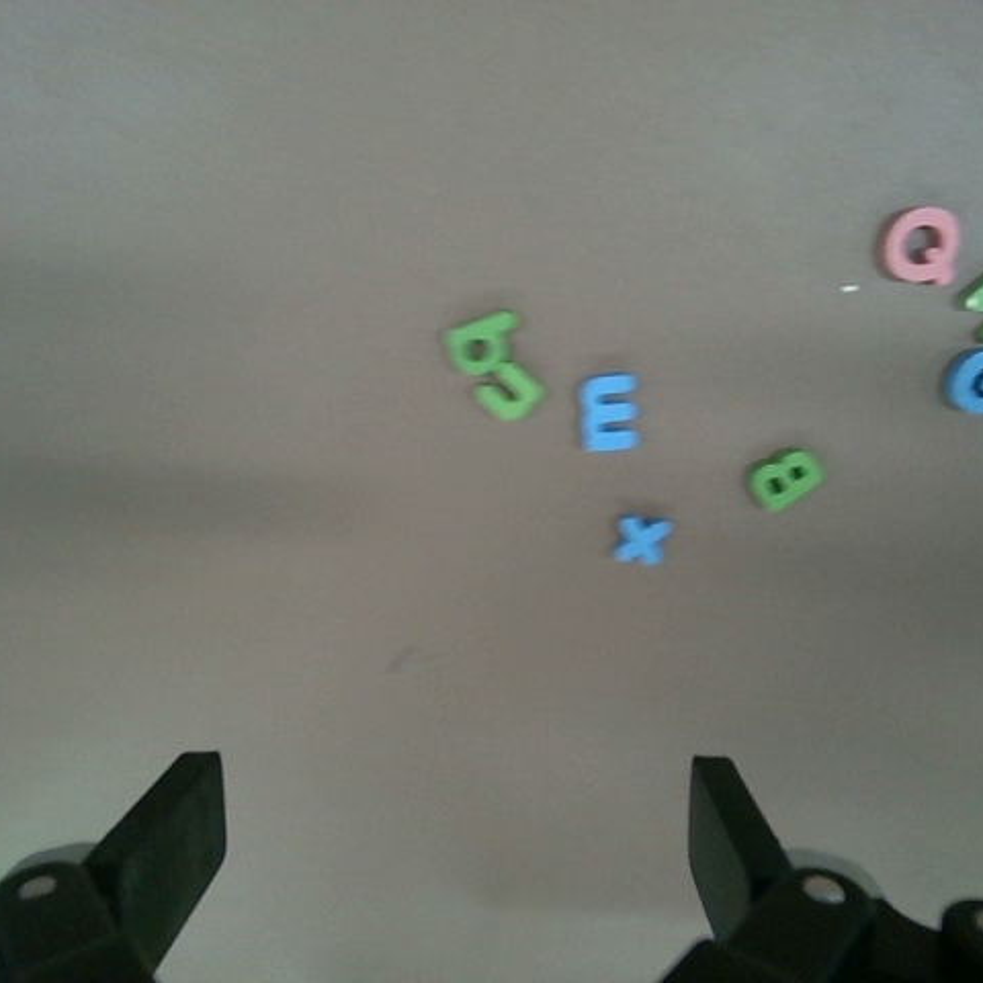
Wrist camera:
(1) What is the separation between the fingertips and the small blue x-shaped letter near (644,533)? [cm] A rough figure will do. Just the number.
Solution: 26
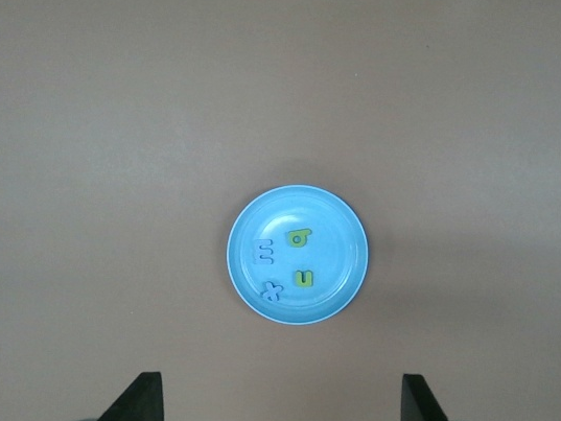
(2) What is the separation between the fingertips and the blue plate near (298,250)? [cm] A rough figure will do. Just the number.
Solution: 43
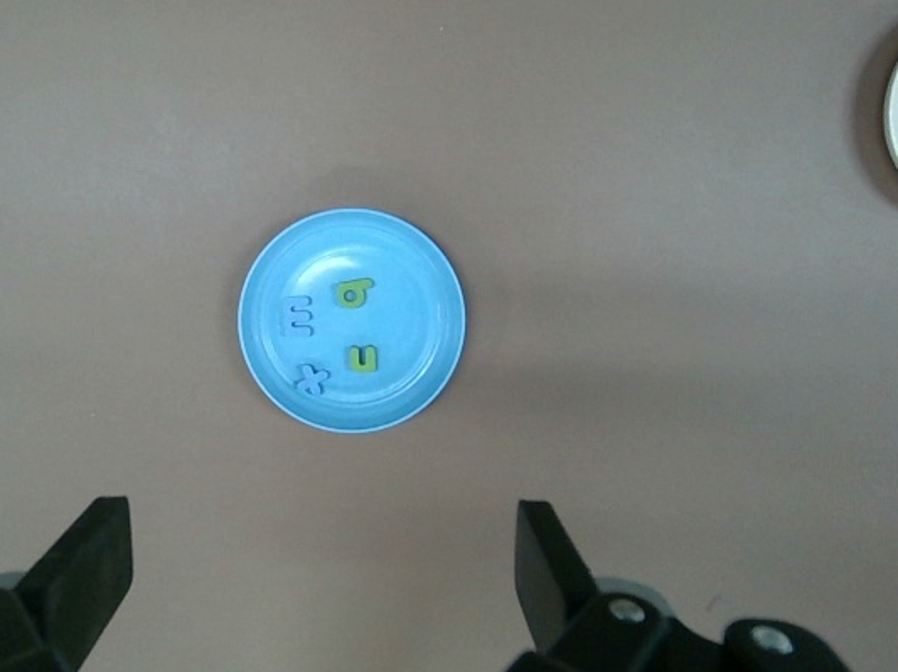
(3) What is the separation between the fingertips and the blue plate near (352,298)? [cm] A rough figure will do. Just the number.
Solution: 43
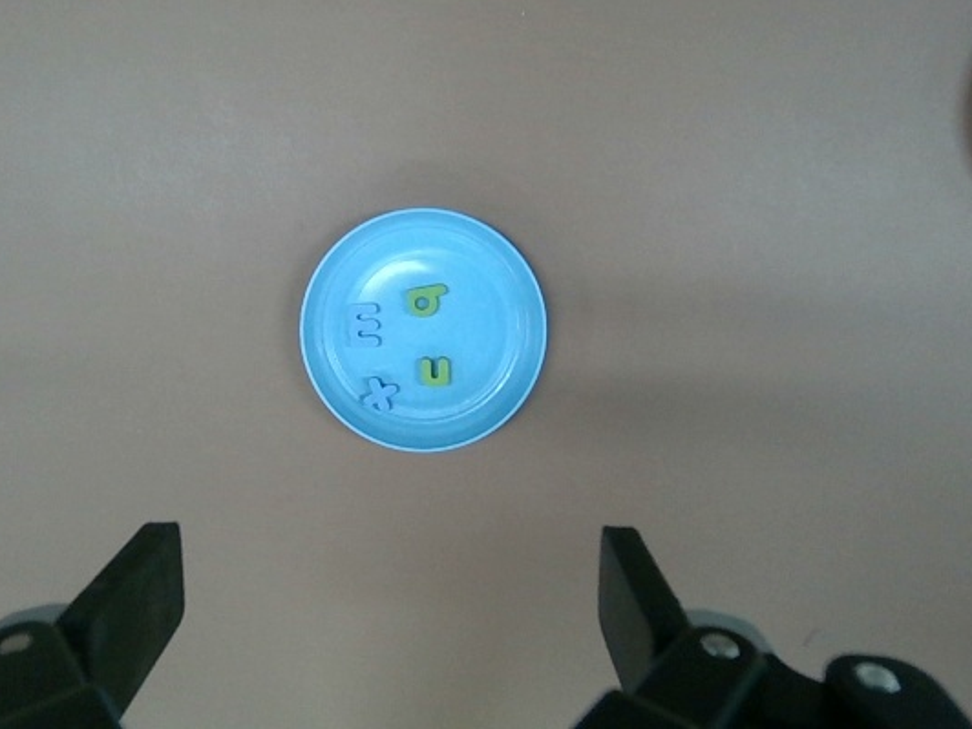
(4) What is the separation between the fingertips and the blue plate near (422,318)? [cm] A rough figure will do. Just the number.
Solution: 43
